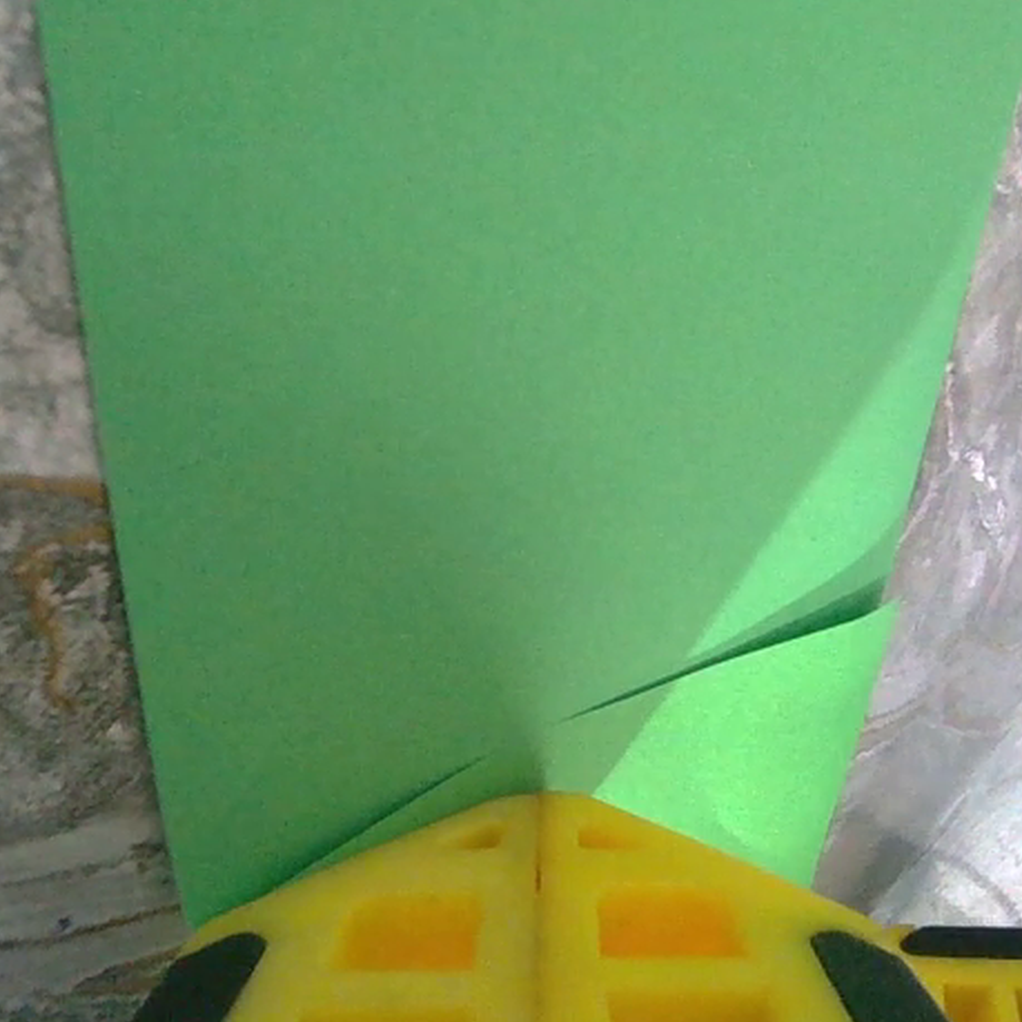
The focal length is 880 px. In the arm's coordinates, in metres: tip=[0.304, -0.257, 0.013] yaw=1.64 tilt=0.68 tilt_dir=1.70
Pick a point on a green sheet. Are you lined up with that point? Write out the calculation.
Green sheet: pixel (519, 312)
Spot straight below the gripper: (526, 840)
Error right in the picture ≈ -0.001 m
Error up in the picture ≈ 0.056 m
Picture right, in the arm's axes = (cos(yaw), sin(yaw)) = (cos(1.64), sin(1.64)) = (-0.069, 0.998)
Picture up, in the arm's axes = (-sin(yaw), cos(yaw)) = (-0.998, -0.069)
Move = error right × picture right + error up × picture up = -0.001 × (-0.069, 0.998) + 0.056 × (-0.998, -0.069) = (-0.056, -0.005) m
Target = tip + move = (0.304, -0.257) + (-0.056, -0.005) = (0.248, -0.262) m
Distance to move = √((-0.056)² + (-0.005)²) = 0.056 m
Lined up (within 0.02 m)? 0.056 ≥ 0.02, so no
